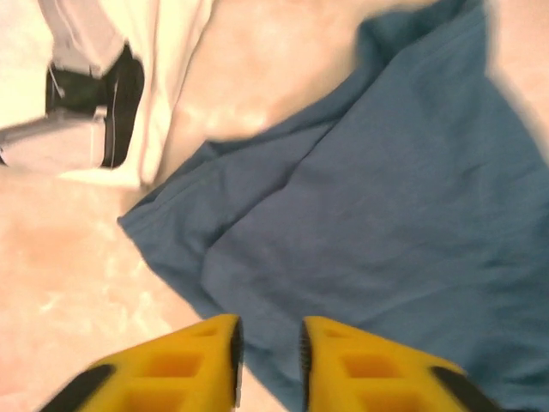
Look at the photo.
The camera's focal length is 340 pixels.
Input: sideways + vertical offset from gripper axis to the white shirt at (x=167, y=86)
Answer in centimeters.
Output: left by 6.7, up by 4.8
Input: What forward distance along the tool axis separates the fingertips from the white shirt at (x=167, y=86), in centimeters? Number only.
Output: 15.8
